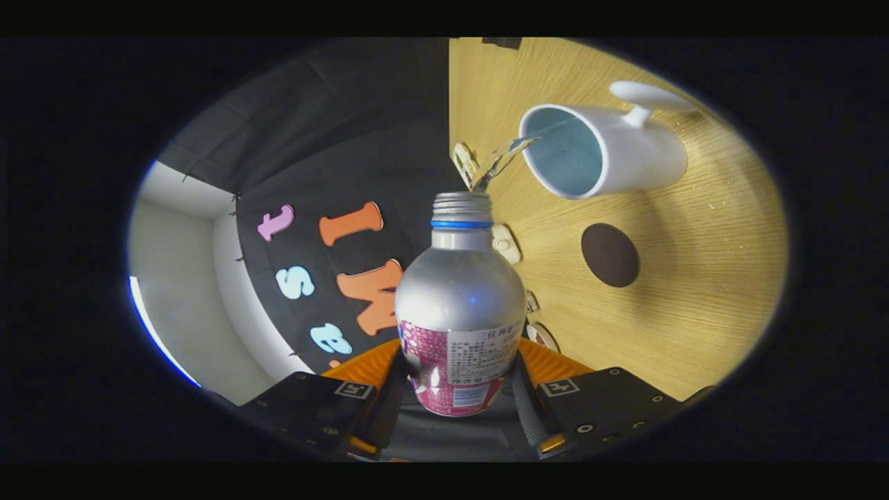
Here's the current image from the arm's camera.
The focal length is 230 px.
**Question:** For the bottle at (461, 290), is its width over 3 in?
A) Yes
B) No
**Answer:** B

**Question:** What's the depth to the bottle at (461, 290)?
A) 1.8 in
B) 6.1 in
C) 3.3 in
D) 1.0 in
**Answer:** C

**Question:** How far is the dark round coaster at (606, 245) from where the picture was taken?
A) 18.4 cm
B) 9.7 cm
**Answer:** A

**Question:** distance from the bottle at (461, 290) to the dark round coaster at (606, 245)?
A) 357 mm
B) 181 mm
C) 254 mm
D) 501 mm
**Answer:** B

